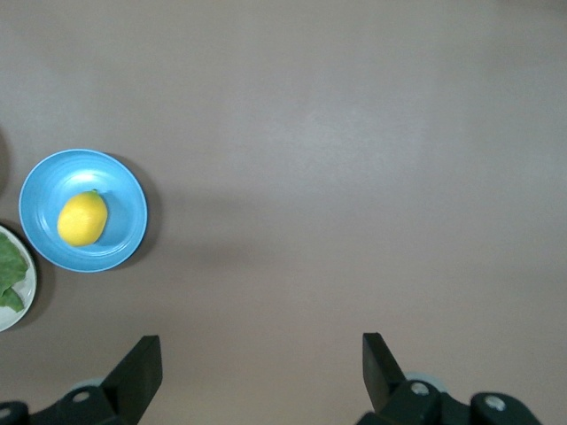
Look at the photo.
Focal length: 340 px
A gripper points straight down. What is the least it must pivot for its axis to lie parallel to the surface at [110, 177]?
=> 85 degrees
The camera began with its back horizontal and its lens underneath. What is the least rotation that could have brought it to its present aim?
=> 7 degrees
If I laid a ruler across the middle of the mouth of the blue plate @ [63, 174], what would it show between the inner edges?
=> 18.6cm
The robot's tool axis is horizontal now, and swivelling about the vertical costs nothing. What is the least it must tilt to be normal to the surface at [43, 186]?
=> 69 degrees
